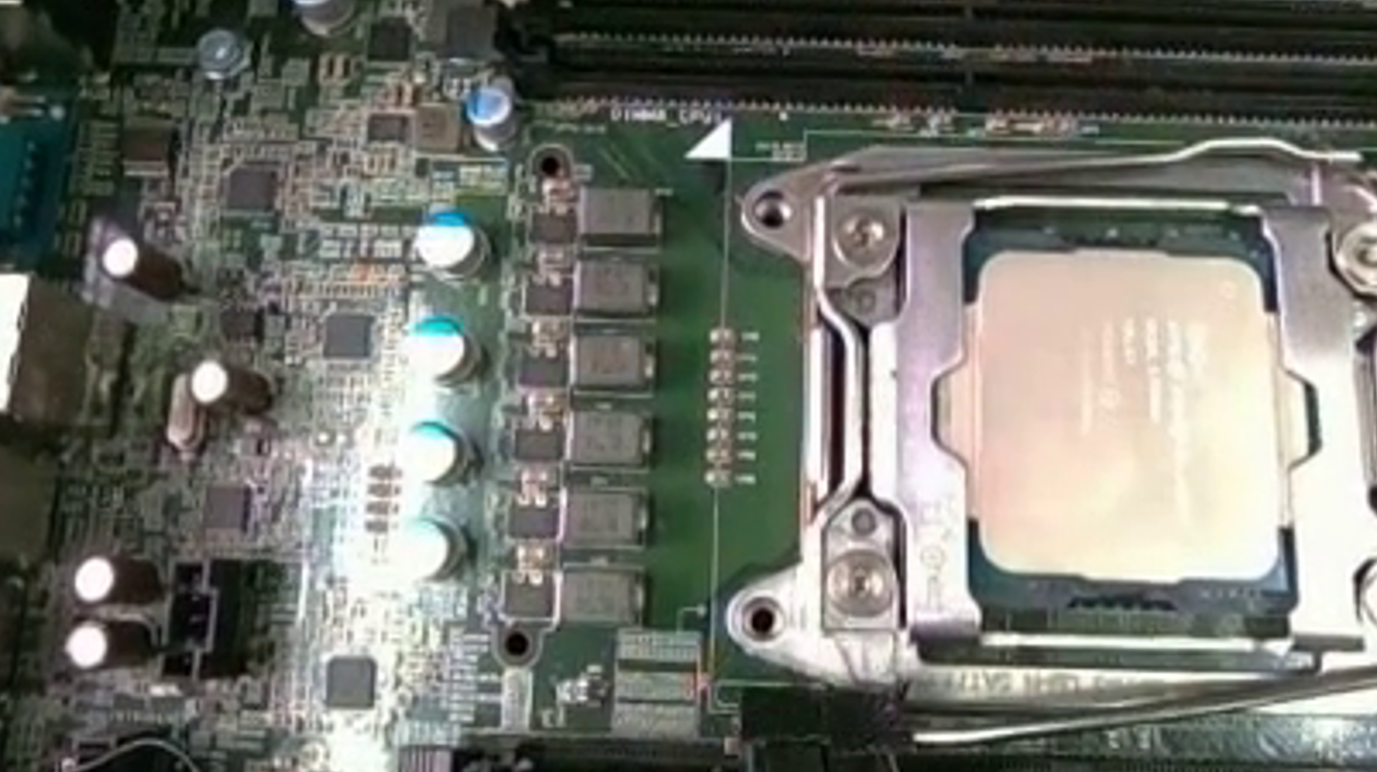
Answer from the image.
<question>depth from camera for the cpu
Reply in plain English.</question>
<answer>The cpu lies at roughly 17.8 centimetres from the camera.</answer>
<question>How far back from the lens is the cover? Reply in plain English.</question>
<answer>The z-distance from the camera to the cover is 18.3 centimetres.</answer>
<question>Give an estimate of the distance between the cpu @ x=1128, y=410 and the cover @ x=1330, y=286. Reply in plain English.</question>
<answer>The cover lies at a distance from the cpu of about 3.4 centimetres.</answer>
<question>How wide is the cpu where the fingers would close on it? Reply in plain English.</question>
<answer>Side to side, the width of the cpu is about 4.4 centimetres.</answer>
